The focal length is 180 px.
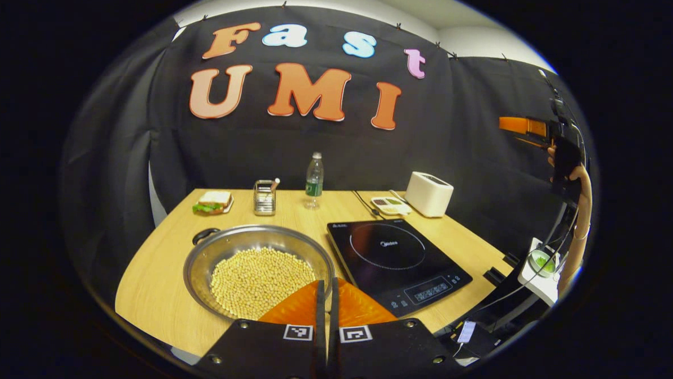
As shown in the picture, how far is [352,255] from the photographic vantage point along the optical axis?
36.9 cm

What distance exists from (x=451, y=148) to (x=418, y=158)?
0.712 ft

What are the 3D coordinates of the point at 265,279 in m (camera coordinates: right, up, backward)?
(-0.138, -0.203, -0.299)

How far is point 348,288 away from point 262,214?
1.709 ft

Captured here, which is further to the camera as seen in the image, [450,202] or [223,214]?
[450,202]

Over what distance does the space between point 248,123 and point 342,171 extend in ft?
1.792

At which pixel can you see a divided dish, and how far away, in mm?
(390,205), 723 mm

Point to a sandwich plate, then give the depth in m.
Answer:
(214, 202), 0.512 m

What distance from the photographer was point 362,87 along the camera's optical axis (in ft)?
2.461

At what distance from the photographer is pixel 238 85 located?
1.965 ft

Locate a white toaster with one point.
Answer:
[429, 194]

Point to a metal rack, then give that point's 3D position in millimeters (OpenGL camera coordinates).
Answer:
[265, 196], at (-239, -28, -574)

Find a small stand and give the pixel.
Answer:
[544,286]

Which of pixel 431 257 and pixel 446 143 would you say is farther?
pixel 446 143

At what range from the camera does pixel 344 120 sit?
82.2cm

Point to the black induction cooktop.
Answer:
(398, 257)

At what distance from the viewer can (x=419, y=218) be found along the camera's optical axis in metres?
0.659

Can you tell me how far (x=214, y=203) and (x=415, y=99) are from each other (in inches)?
43.26

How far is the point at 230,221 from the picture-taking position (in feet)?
1.633

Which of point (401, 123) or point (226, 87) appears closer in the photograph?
point (226, 87)

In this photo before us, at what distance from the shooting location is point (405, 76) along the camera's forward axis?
0.747 meters

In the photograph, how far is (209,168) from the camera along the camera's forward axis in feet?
2.468

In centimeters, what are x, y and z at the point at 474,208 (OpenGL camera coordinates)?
(92.0, -13.5, -94.0)
